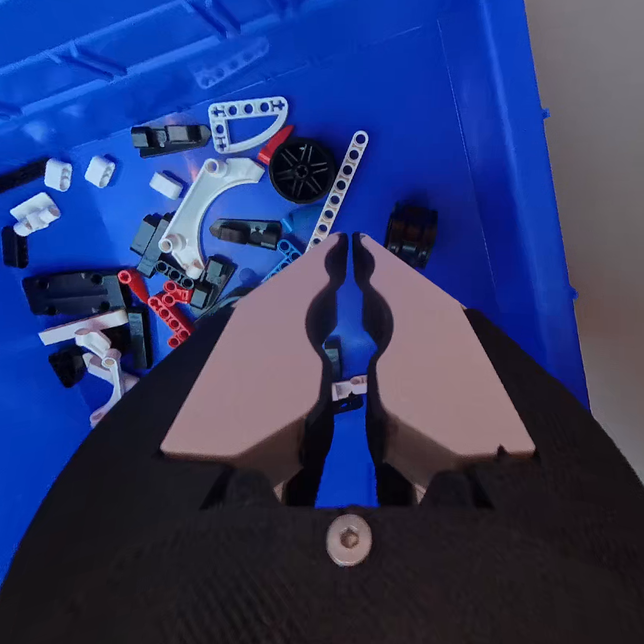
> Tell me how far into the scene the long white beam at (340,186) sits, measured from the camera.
19.2 centimeters.
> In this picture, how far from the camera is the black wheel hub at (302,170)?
18.0 centimeters.
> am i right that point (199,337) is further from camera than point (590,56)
No.
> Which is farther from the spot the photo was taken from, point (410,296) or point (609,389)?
Point (609,389).
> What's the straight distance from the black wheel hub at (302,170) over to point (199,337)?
11.9 centimeters.
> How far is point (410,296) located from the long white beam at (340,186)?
11.3 centimeters.
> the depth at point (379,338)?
10.4 centimeters.
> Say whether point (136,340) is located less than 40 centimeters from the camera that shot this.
Yes.
